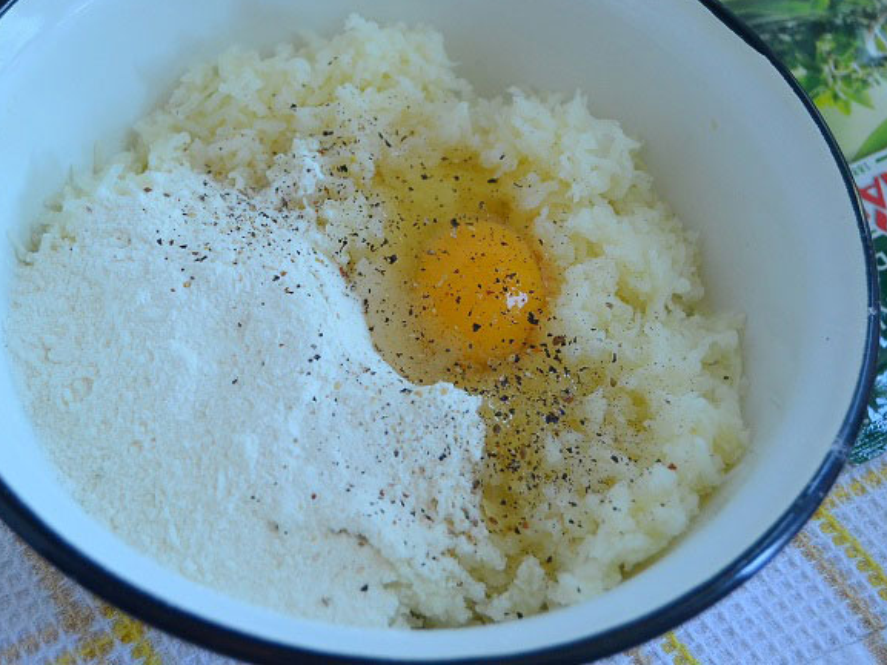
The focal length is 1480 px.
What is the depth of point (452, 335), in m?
0.376
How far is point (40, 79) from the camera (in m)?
0.366
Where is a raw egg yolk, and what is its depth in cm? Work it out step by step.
Position in the image: (480, 291)
Edge pixels: (472, 223), (486, 361)
Size in the image = √((486 - 472)² + (361 - 223)²) = 139 px
Actual size ≈ 3.5 cm
Depth = focal length × actual size / size in the image = 1480 × 3.5 / 139 = 37.3 cm
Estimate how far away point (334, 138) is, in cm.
39.3
